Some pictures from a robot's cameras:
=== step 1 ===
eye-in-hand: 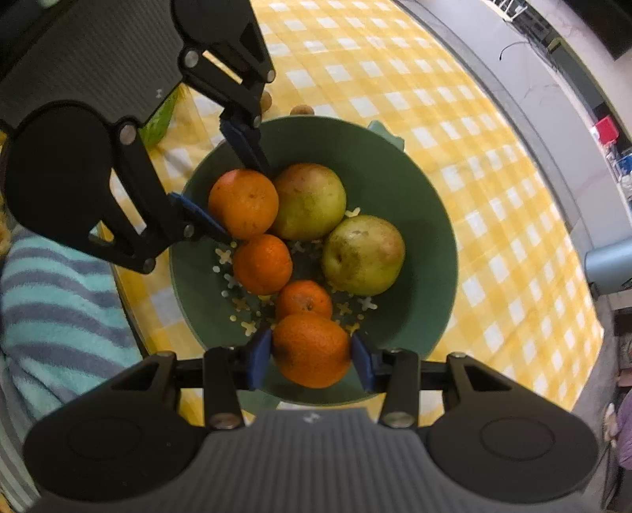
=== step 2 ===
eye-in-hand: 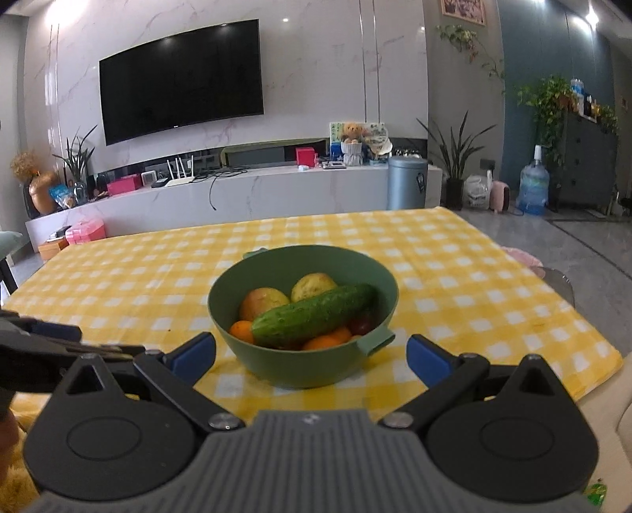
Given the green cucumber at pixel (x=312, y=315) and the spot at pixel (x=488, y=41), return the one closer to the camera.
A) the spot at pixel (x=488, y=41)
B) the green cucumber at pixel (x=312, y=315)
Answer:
B
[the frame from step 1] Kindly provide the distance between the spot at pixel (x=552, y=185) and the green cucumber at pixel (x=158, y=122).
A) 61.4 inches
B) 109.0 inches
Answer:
A
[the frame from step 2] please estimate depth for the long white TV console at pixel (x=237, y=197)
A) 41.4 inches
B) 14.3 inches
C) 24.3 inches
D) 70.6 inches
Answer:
D
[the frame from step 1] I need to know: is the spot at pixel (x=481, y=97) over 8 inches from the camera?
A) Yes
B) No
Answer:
A
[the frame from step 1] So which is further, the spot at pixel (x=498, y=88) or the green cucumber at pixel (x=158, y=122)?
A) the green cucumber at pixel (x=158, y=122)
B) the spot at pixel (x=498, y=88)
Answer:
B
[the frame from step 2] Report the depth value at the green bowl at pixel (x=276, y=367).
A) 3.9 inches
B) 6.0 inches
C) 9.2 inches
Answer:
C
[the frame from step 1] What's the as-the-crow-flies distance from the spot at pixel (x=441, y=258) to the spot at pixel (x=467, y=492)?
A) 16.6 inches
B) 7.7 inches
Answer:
B
